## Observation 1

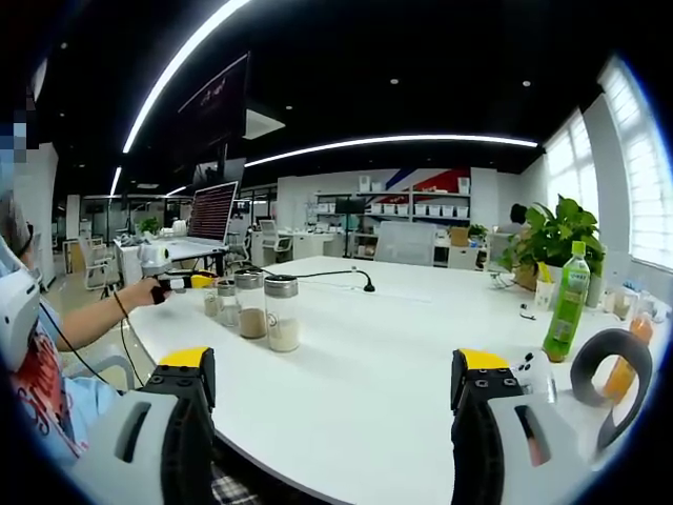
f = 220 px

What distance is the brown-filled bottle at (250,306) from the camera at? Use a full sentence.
The estimated depth of the brown-filled bottle at (250,306) from the camera is 0.37 m.
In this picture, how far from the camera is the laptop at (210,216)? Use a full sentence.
Measured from the camera, the laptop at (210,216) is 0.79 m away.
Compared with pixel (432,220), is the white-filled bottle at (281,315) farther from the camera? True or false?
false
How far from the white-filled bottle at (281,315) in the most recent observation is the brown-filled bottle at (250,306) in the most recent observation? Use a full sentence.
Between the brown-filled bottle at (250,306) in the most recent observation and the white-filled bottle at (281,315) in the most recent observation, the distance is 0.07 m.
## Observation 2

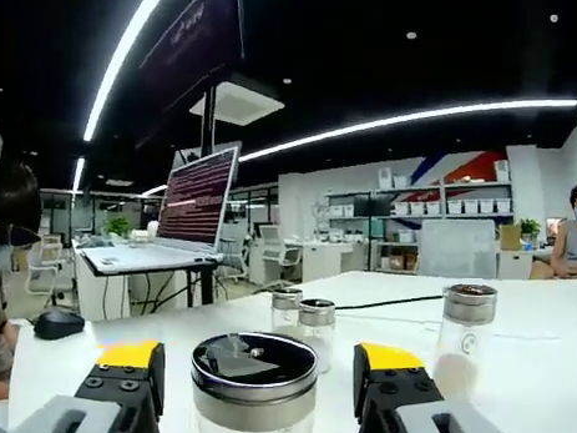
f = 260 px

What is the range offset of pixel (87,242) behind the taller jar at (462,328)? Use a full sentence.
From the camera, pixel (87,242) is more distant than the taller jar at (462,328) by 1.68 m.
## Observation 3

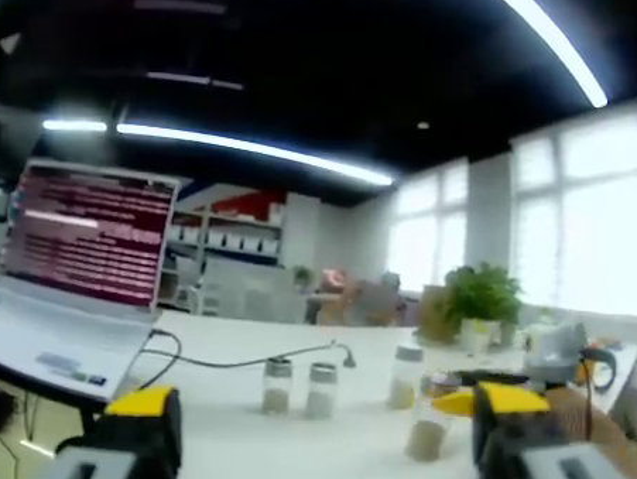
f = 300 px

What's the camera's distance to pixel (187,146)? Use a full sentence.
The camera is separated from pixel (187,146) by 4.63 m.
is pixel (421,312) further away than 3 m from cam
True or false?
false
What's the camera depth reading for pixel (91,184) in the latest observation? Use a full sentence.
The depth at pixel (91,184) in the latest observation is 0.40 m.
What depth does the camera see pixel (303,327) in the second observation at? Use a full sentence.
The depth at pixel (303,327) in the second observation is 0.29 m.
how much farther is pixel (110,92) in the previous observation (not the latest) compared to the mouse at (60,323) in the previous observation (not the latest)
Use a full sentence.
The front-to-back separation from the mouse at (60,323) in the previous observation (not the latest) back to pixel (110,92) in the previous observation (not the latest) is 2.17 m.
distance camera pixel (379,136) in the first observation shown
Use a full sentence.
Looking through the camera, pixel (379,136) in the first observation shown is about 3.47 m away.
